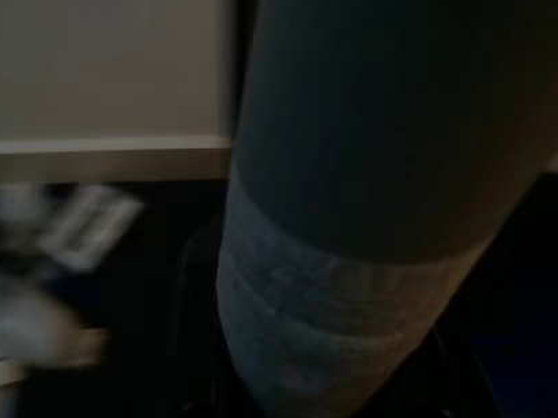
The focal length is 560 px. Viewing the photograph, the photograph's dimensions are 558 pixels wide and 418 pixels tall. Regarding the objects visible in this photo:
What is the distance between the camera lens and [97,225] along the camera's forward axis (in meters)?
0.720

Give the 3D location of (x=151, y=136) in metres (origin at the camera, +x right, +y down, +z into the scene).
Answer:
(-0.166, -0.094, 0.709)

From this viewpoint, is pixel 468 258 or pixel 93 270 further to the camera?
pixel 93 270

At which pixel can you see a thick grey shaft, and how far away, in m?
(364, 263), 0.055 m

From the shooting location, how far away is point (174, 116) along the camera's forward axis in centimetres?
67.7

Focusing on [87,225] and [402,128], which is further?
[87,225]

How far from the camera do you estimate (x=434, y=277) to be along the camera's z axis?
5.8cm

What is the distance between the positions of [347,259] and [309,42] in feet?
0.070

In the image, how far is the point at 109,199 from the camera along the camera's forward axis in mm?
739

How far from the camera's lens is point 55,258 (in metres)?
0.701

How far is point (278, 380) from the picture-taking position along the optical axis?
64 mm

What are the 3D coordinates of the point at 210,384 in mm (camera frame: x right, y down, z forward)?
(-8, 20, 63)

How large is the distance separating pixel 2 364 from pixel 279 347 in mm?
667

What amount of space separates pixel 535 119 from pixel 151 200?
744 mm

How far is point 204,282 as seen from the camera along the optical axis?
0.073 meters

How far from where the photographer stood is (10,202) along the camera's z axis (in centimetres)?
74.1

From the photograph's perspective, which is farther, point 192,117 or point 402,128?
point 192,117
